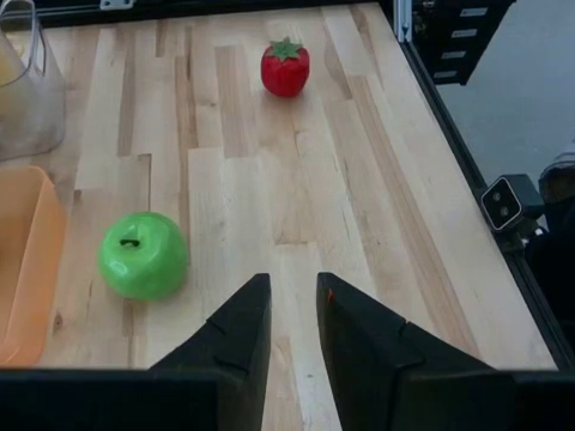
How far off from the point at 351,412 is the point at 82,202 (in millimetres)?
422

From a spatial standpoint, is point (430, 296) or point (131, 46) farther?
point (131, 46)

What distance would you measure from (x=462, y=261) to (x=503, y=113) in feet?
5.38

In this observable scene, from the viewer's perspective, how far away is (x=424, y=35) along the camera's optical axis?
0.72m

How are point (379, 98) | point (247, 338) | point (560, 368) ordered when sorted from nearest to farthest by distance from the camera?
point (247, 338)
point (560, 368)
point (379, 98)

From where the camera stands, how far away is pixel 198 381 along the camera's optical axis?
0.03m

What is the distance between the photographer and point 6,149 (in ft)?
1.49

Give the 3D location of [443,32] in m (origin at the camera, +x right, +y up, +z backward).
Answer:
(0.280, 0.329, -0.719)

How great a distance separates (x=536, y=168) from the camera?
1.61m

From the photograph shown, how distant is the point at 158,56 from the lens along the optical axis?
55.6 centimetres

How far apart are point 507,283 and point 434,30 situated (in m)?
0.51

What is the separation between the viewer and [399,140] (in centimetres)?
49.0

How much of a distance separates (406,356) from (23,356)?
0.35 m

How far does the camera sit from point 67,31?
57.9 centimetres

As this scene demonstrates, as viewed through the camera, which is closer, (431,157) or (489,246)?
(489,246)

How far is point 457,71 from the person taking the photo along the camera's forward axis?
0.79 metres

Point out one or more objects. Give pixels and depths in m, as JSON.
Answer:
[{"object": "red strawberry", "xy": [283, 67], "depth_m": 0.476}, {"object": "green apple", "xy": [145, 254], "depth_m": 0.318}]

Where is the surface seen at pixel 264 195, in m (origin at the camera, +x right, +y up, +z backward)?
(-0.027, 0.022, -0.437)
